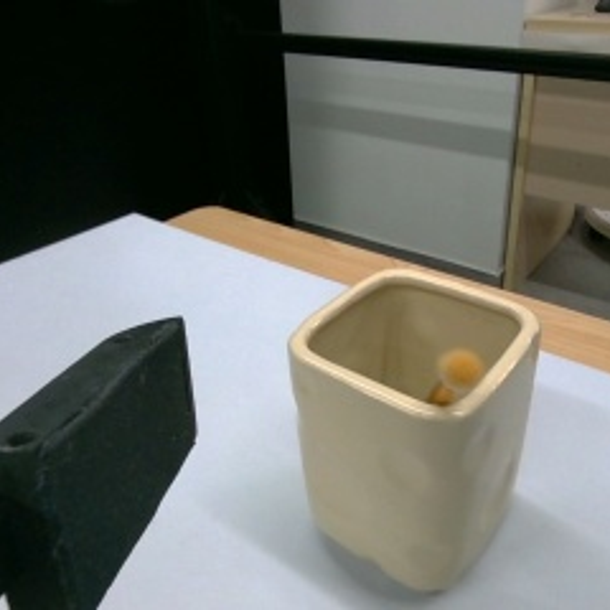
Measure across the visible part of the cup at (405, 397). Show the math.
Actual size ≈ 12.5 cm
Edges: (378, 565), (426, 275)
Size in the image = √((426 − 378)² + (565 − 275)²) = 294 px
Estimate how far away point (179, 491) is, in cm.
27.9
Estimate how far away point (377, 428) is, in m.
0.187
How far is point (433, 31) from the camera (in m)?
1.317
